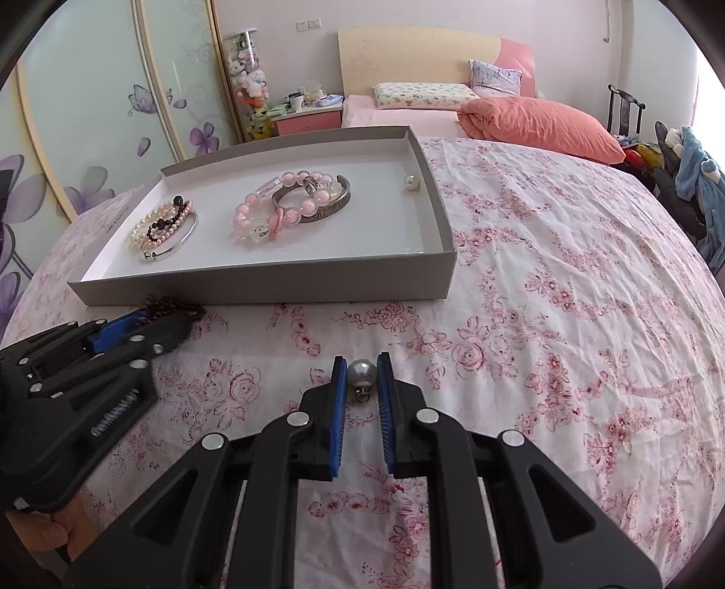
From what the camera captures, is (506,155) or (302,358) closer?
(302,358)

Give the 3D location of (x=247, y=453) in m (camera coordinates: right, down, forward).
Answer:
(-0.033, 0.046, 0.067)

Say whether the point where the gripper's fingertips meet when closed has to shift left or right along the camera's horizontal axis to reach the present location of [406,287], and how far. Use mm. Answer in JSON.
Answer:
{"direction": "right", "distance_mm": 21}

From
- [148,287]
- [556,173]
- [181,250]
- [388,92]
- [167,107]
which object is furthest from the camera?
[388,92]

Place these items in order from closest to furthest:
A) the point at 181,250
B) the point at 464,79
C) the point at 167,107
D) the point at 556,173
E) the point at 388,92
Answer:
the point at 181,250
the point at 556,173
the point at 167,107
the point at 388,92
the point at 464,79

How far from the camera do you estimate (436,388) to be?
12.1cm

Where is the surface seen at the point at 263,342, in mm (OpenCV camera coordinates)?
(-53, 26, 144)

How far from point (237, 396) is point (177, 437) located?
0.144 feet

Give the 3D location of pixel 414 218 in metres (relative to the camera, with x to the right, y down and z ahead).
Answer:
(0.039, -0.056, 0.199)

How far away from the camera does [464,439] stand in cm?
6.6

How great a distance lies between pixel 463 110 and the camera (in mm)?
1105

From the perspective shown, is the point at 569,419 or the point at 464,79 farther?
the point at 464,79

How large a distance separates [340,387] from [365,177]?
206 millimetres

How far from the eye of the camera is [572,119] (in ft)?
2.40

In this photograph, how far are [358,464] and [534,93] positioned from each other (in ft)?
8.25

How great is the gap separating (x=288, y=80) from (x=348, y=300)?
2.21 metres

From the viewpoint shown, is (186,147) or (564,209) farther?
(186,147)

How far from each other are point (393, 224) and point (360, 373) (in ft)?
0.38

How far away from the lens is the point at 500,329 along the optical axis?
0.448ft

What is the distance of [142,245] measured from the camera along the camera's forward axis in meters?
0.21

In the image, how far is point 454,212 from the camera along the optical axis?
20.4 centimetres

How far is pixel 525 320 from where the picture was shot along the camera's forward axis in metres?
0.14

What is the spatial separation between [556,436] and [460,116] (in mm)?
1508

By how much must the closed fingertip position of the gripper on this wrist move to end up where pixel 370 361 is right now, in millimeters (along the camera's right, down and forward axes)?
(3, -4, 3)

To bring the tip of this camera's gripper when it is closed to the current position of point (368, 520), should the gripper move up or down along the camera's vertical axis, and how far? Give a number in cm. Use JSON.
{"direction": "down", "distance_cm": 5.4}

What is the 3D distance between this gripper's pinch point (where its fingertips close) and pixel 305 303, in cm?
5.4

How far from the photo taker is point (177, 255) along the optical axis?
0.661 feet
